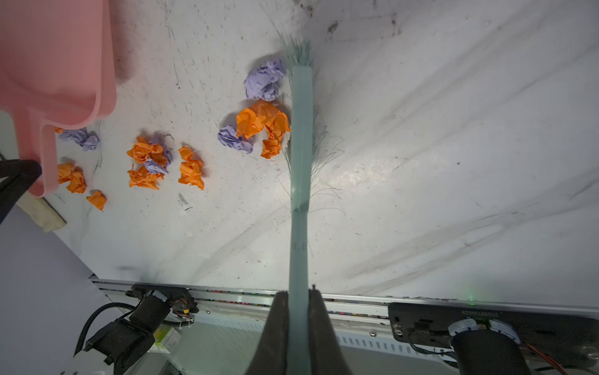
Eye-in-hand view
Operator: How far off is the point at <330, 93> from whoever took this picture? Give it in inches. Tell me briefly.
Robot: The camera sees the point at <330, 93> at a depth of 7.2in.
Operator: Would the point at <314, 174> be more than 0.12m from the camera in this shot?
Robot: yes
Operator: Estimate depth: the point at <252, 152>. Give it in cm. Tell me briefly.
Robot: The point at <252, 152> has a depth from the camera of 23.5cm.
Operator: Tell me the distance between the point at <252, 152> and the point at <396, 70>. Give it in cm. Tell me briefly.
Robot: Measured in 3D, the distance from the point at <252, 152> to the point at <396, 70> is 15.4cm.
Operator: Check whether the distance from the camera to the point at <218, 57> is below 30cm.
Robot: yes
